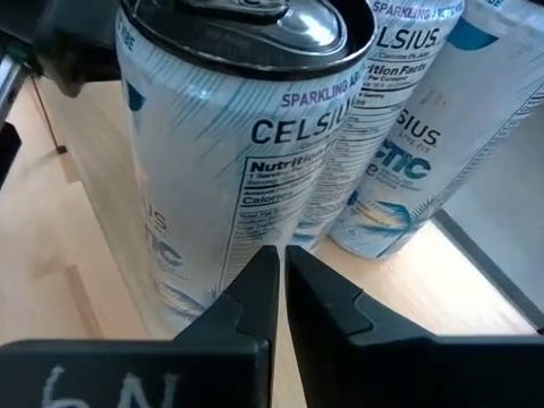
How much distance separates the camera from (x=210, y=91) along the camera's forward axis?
2.70 inches

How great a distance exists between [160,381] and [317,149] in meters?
0.064

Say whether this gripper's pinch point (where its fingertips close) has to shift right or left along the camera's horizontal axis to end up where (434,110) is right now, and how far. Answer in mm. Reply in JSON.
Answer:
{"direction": "right", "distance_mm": 55}

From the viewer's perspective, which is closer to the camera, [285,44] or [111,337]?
[285,44]

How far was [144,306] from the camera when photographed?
187mm

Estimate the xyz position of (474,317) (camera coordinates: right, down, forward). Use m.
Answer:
(0.119, 0.067, 0.222)

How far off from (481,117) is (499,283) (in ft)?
5.180

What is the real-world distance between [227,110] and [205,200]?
2.9 centimetres

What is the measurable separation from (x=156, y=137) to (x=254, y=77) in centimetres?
2.8

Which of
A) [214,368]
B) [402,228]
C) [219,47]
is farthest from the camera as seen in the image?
[402,228]

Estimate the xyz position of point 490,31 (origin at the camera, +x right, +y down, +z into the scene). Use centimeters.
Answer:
(6.6, -5.2, 11.4)

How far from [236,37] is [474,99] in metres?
0.098

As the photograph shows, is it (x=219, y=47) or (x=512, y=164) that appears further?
(x=512, y=164)

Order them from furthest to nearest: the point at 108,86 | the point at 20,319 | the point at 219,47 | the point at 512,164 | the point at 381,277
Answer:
the point at 512,164, the point at 20,319, the point at 108,86, the point at 381,277, the point at 219,47

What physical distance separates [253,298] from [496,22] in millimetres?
109

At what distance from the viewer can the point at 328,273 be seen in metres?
0.085

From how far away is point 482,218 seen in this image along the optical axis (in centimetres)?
165.8

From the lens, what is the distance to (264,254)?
9.8 cm

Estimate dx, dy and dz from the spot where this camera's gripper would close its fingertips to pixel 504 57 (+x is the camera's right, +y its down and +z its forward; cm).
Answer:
(6.8, -6.4, 0.8)

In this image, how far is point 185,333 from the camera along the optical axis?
0.060 metres

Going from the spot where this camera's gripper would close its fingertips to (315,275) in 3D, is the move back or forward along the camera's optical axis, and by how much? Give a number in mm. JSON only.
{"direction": "back", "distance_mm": 26}

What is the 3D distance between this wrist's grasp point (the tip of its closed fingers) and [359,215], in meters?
0.103

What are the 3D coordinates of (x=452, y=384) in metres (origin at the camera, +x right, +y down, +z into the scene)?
(0.018, 0.018, 0.037)

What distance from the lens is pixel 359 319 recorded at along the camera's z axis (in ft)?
0.214

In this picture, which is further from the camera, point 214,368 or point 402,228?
point 402,228

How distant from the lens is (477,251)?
1.539 meters

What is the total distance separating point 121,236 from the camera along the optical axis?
20.6 cm
